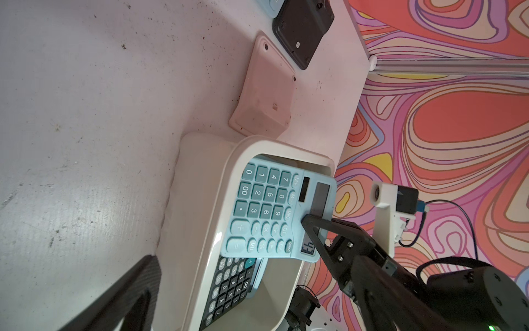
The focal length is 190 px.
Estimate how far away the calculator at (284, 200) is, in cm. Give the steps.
Real size ≈ 12.4 cm
Edge pixels: (269, 257), (294, 167)
Size in the image = sqrt((294 - 269)^2 + (257 - 167)^2) = 93 px
Depth = focal length * real size / size in the image = 190 * 12.4 / 93 = 25.3 cm
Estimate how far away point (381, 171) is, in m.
0.690
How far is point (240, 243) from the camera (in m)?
0.233
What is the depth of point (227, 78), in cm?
27.6
